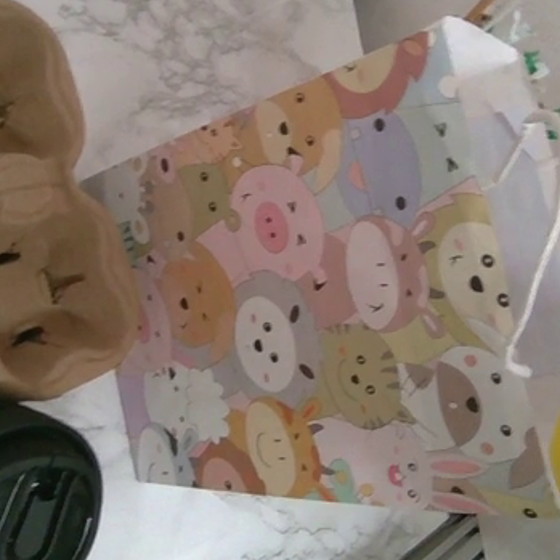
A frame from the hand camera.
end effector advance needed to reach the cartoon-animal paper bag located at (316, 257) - 8 in
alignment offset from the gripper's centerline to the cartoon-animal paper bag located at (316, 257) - Right 1 in; down 4 in
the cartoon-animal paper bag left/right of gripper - Right
